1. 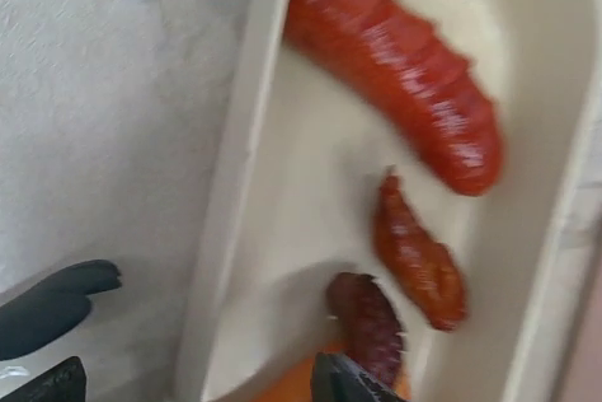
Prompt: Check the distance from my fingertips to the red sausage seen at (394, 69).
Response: ~9.9 cm

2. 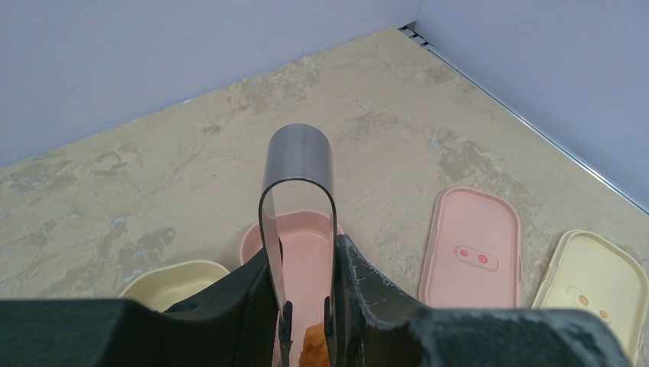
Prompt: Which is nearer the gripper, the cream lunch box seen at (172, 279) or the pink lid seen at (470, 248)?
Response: the cream lunch box

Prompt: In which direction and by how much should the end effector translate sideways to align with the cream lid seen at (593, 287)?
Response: right by 29.8 cm

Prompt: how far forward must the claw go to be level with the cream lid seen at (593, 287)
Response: ~7.3 cm

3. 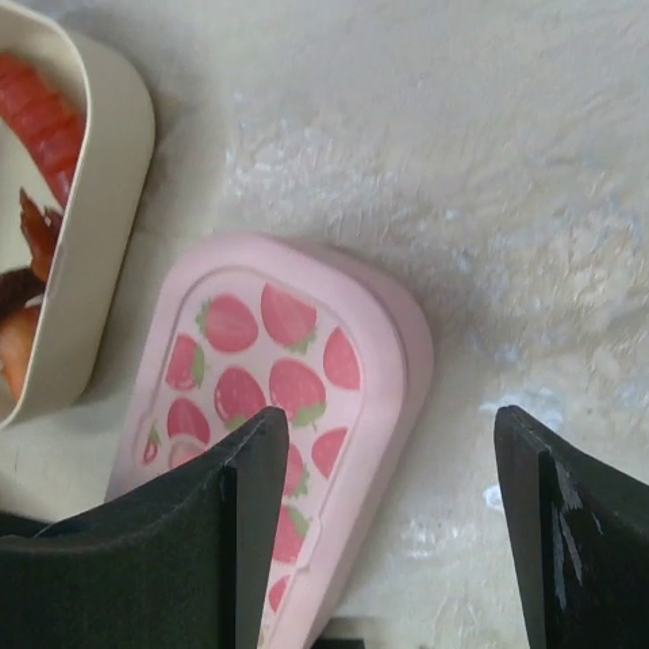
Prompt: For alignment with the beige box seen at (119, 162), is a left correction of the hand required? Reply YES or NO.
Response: YES

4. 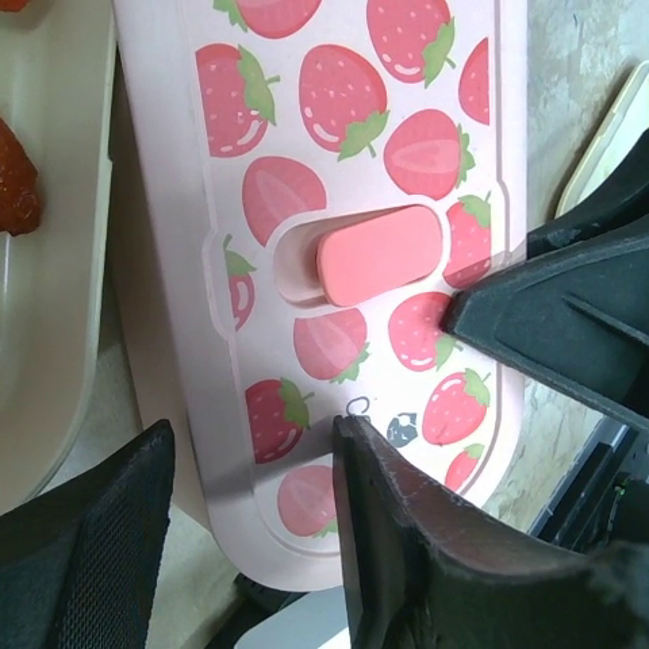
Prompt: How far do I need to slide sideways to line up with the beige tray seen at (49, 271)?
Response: left by 4.9 cm

